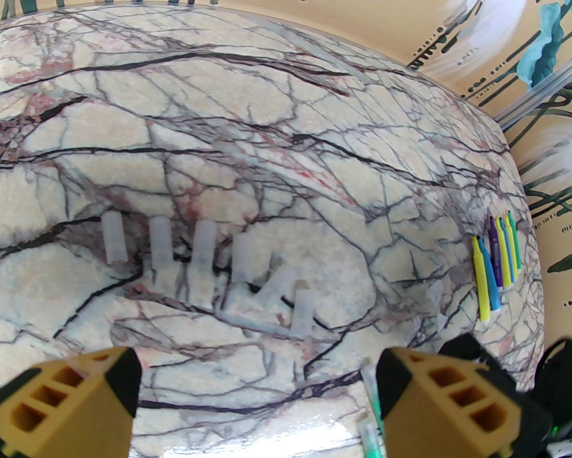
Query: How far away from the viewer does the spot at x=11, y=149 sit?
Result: 7.2 inches
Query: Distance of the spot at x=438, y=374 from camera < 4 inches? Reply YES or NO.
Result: YES
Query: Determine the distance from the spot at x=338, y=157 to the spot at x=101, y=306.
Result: 10.0 inches
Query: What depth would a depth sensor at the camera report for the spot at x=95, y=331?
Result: 6.8 inches
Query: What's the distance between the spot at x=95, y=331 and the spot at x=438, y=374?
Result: 7.9 inches
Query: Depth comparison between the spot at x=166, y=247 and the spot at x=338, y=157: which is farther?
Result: the spot at x=338, y=157
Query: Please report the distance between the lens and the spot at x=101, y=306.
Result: 7.1 inches
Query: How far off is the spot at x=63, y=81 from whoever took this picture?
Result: 8.6 inches
